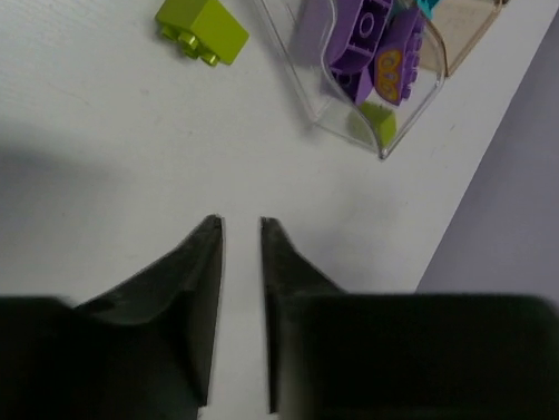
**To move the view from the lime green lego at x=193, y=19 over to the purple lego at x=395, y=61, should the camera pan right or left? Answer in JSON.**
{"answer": "right"}

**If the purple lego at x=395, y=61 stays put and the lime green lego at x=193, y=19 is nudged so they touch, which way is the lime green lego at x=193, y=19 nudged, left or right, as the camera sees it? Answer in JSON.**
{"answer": "right"}

